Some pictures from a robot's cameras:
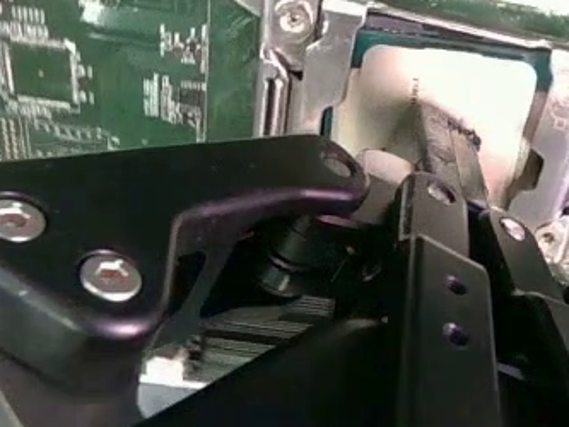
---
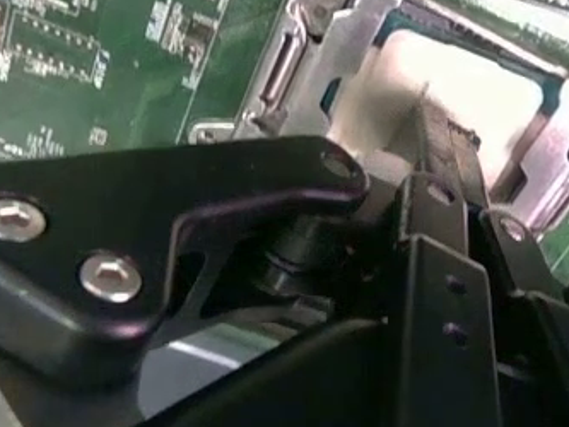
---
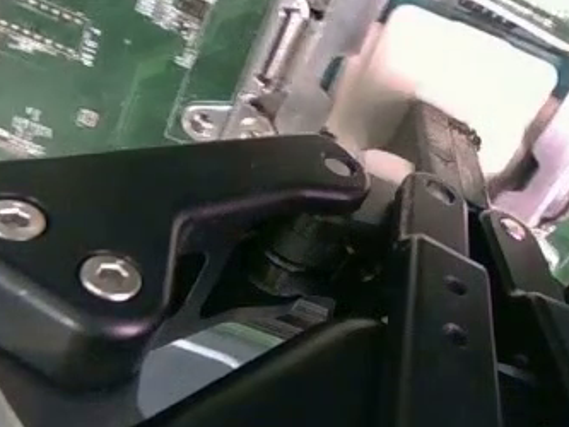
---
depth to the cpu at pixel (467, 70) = 14.2 centimetres
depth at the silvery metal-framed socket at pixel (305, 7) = 14.0 centimetres
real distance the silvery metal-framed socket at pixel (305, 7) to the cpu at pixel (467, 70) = 3.7 centimetres
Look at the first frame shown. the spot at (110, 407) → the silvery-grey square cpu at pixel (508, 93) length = 10.8 centimetres
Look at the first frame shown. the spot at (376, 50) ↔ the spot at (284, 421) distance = 9.4 centimetres
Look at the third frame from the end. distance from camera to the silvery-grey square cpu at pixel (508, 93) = 14.5 centimetres
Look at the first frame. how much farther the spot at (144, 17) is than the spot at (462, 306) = 6.7 centimetres
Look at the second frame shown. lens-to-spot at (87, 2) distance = 16.1 centimetres
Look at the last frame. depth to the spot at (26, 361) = 7.5 centimetres
